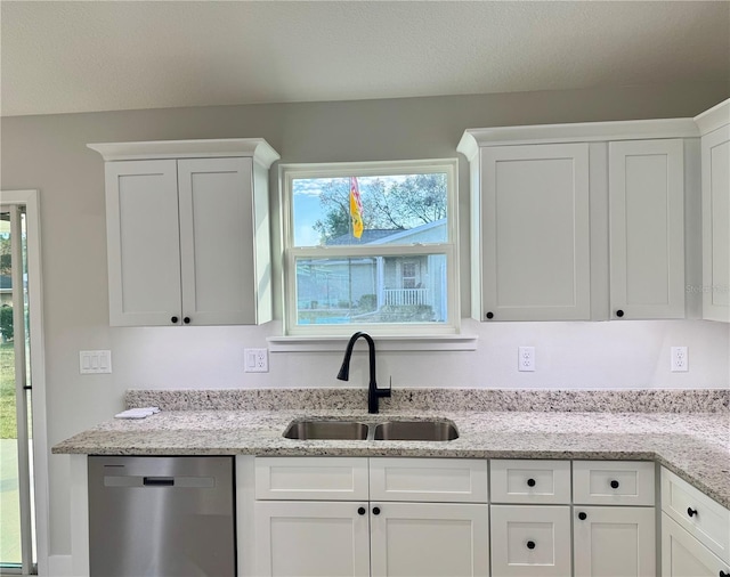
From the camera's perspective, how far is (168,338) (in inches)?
97.0

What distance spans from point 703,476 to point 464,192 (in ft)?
4.99

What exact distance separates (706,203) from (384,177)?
145 centimetres

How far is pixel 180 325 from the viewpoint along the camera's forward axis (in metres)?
2.17

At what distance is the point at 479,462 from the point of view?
181 cm

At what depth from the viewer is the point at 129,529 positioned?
1.88 metres

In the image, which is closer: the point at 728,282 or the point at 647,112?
the point at 728,282

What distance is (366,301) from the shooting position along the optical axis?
8.15 feet

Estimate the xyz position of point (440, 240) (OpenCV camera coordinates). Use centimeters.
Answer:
(40, -25, 245)

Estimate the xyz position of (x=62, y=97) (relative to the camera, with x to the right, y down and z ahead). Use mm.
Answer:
(-1510, -953, 2326)

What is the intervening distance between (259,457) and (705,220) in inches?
83.3

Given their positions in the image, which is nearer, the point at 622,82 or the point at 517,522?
the point at 517,522

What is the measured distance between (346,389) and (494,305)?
0.87 metres

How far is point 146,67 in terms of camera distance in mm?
2100

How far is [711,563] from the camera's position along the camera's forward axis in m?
1.45

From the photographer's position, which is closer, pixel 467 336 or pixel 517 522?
pixel 517 522

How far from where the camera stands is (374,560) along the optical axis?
6.00 ft

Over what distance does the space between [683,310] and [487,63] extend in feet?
4.57

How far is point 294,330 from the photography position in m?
2.50

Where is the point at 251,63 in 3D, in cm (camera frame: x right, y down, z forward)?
(-50, -99, 206)

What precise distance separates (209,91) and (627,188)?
201 cm
